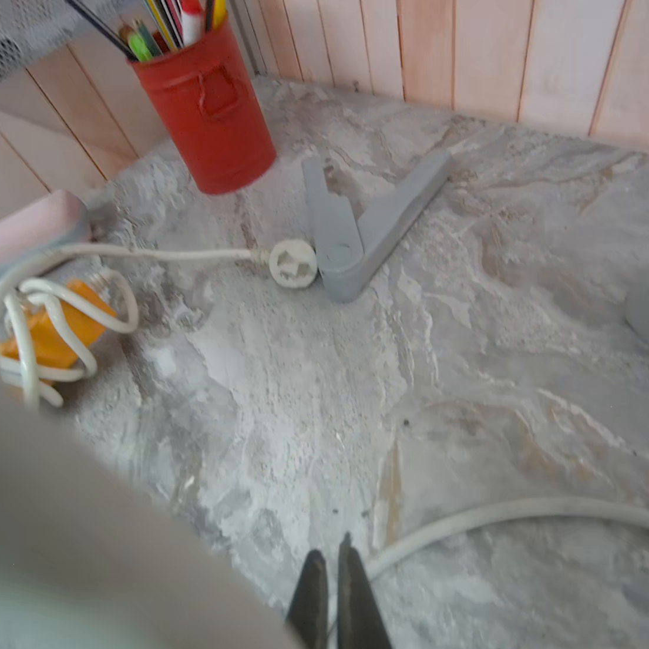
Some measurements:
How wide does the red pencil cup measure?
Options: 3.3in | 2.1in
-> 3.3in
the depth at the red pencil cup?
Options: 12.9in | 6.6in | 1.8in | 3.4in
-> 12.9in
